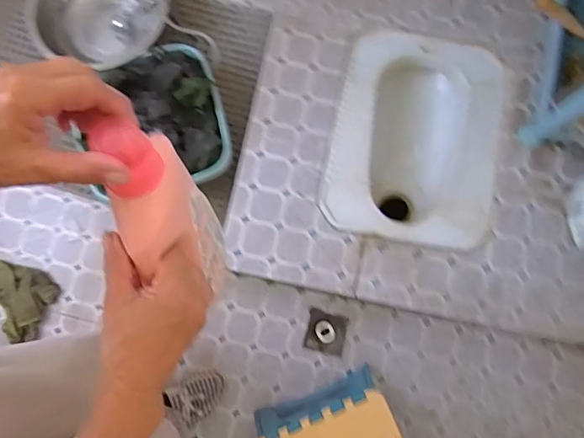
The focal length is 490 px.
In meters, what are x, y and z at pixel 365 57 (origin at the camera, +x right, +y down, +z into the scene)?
(0.174, -0.384, 1.159)

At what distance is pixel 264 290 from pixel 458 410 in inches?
20.25

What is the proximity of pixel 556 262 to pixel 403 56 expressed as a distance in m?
0.60

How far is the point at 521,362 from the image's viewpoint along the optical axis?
1111 mm

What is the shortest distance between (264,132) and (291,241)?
255mm

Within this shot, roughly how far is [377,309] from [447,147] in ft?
1.36

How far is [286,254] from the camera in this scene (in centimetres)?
104.9

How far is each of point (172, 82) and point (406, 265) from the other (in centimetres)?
64.9

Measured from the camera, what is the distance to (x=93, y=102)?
33.7cm

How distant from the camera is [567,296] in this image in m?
1.02

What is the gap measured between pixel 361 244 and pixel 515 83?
54.7cm

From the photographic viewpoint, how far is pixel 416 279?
104.6 centimetres

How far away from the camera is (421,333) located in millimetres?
1150

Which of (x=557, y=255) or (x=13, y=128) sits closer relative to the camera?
(x=13, y=128)

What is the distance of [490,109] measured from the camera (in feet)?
3.79

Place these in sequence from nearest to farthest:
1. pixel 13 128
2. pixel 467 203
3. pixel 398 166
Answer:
pixel 13 128 < pixel 467 203 < pixel 398 166

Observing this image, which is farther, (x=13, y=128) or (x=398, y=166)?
(x=398, y=166)

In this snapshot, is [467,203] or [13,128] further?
[467,203]

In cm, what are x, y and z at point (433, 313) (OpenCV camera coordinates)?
(30.3, 20.3, 104.3)

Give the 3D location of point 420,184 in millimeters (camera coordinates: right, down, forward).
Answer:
(305, -81, 1162)

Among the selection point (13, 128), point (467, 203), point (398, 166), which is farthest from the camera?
point (398, 166)

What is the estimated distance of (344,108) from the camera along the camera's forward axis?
1132 millimetres

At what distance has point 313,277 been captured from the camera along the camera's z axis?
104.1cm
